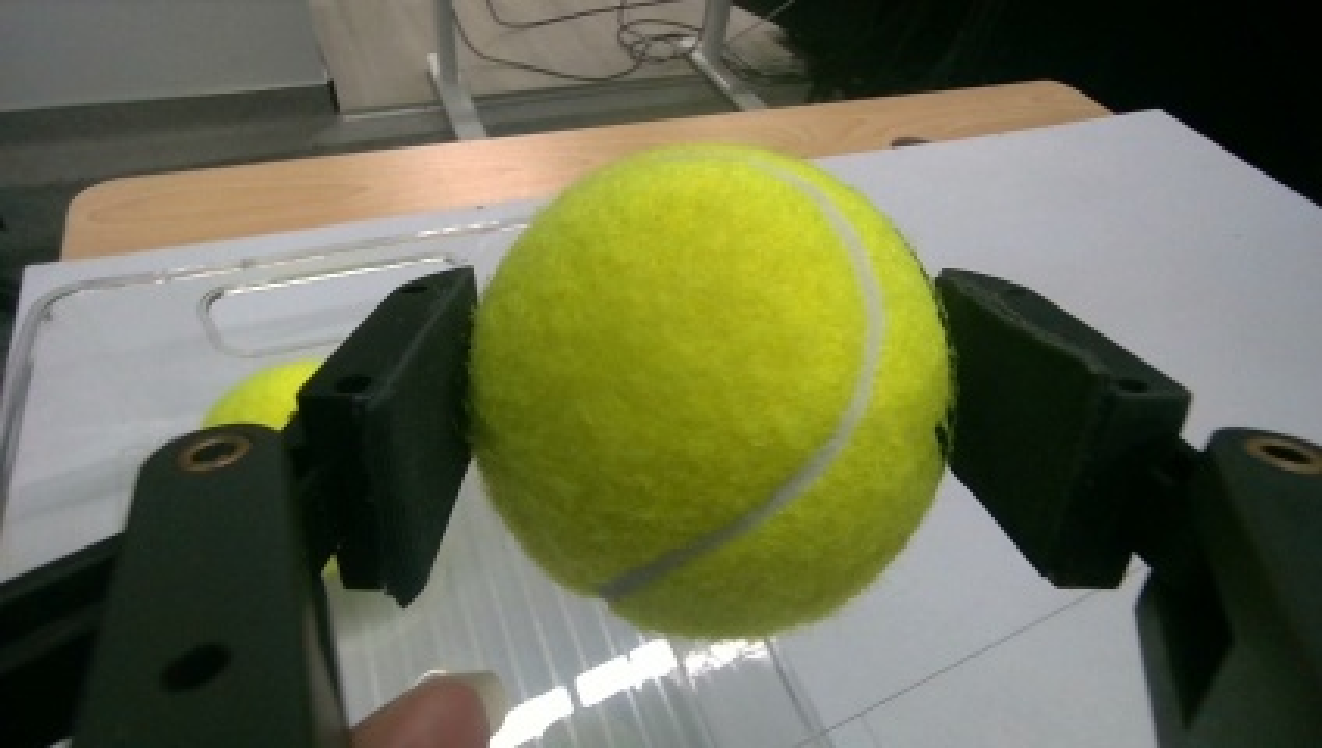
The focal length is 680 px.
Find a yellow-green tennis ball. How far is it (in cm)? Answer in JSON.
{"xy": [709, 397], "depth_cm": 7.8}
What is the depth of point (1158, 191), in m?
0.491
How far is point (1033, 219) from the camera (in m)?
0.442
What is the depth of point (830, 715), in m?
0.215
